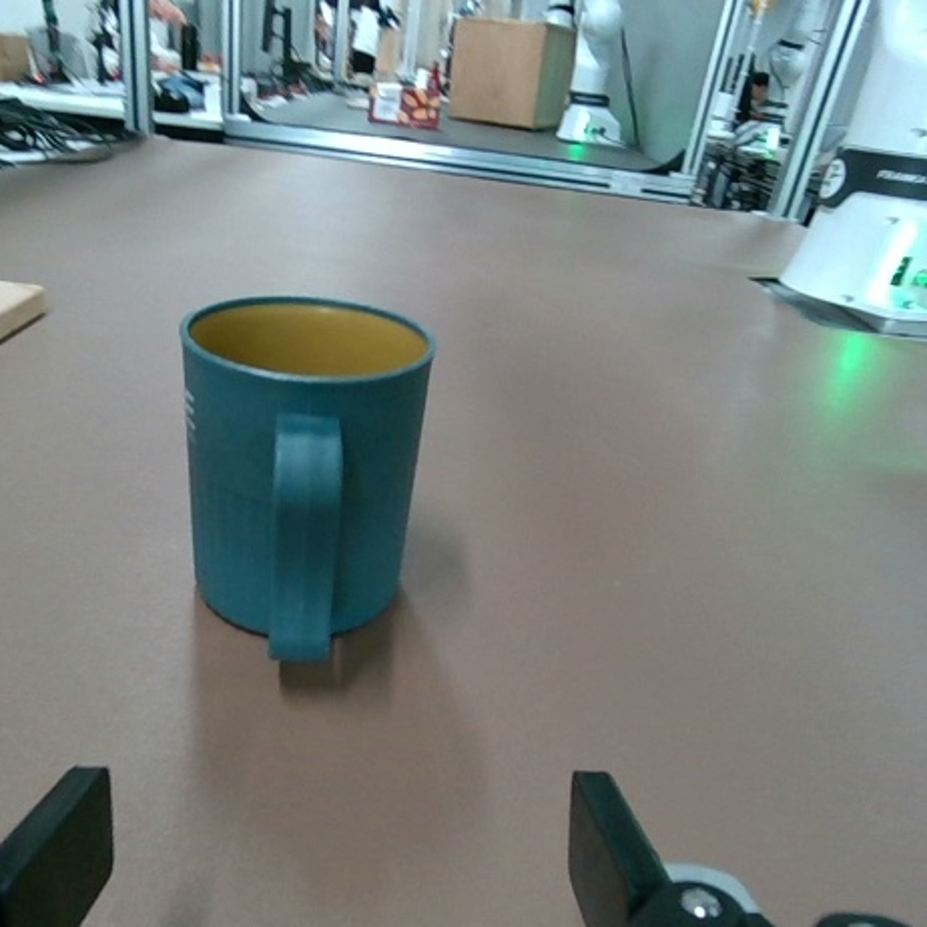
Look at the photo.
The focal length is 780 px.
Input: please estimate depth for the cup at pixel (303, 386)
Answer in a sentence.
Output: That's 214 mm.
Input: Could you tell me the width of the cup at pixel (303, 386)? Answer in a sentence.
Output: My estimate is 70 mm.
